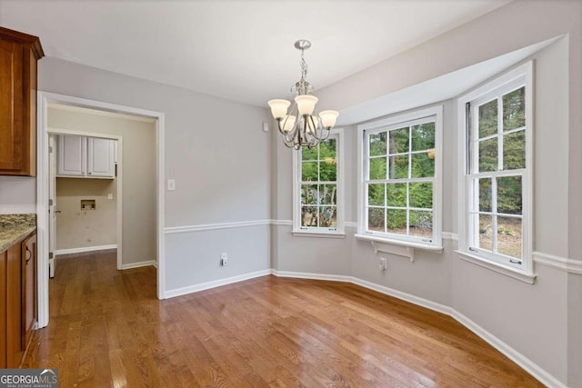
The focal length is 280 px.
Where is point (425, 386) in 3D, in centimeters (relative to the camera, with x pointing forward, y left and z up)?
(176, -85, -122)

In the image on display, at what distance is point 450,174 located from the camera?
2.78m

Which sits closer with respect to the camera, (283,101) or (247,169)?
(283,101)

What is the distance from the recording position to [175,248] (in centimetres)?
331

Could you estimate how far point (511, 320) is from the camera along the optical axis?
2.08 metres

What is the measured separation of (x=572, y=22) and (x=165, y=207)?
3715 millimetres

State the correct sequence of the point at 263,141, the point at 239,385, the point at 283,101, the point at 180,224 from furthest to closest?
the point at 263,141
the point at 180,224
the point at 283,101
the point at 239,385

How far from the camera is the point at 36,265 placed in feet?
8.18

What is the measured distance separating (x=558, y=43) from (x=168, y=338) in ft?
11.6

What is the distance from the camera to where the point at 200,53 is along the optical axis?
252 cm

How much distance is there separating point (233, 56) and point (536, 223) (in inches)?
109

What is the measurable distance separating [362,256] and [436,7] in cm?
270

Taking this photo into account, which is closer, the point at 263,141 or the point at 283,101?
the point at 283,101

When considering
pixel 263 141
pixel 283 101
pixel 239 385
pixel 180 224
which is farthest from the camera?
pixel 263 141

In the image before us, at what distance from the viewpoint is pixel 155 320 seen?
2.68 metres

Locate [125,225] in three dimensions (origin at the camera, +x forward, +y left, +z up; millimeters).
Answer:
(4562, 2736, -525)

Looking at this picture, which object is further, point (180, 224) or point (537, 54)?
point (180, 224)

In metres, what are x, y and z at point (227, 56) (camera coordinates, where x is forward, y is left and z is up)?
(2.58, 0.59, 1.28)

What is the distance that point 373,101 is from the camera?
112 inches

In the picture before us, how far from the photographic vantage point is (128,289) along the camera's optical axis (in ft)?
11.6

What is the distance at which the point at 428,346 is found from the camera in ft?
7.25

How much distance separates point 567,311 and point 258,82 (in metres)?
3.22

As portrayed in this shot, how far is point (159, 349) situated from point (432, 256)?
2687mm
